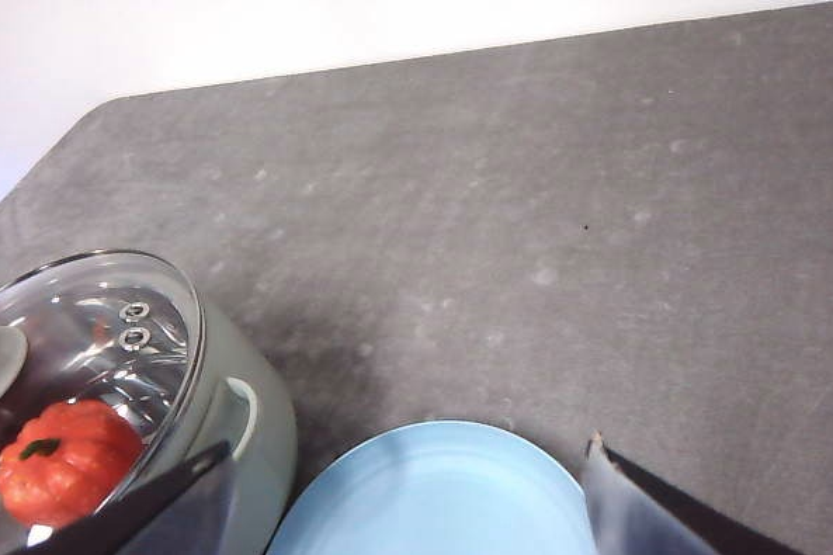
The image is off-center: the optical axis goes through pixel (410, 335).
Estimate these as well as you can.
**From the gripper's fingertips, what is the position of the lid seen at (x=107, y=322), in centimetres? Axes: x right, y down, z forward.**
-20.2, -3.4, 29.1

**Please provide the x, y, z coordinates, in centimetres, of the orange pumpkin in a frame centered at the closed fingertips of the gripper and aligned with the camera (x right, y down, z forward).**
-19.3, 4.1, 22.9

